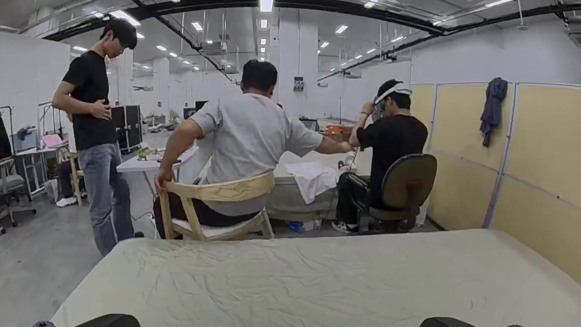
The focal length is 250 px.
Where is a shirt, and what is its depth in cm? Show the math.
Position in the image: (255, 132)
Endpoints: (249, 93), (265, 173)
Size in the image = √((265 − 249)² + (173 − 93)²) = 82 px
Physical size ≈ 38.5 cm
Distance from the camera = focal length × physical size / size in the image = 250 × 38.5 / 82 = 117.4 cm
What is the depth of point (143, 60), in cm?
679.7
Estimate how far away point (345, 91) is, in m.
6.86
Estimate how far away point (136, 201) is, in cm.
273.0
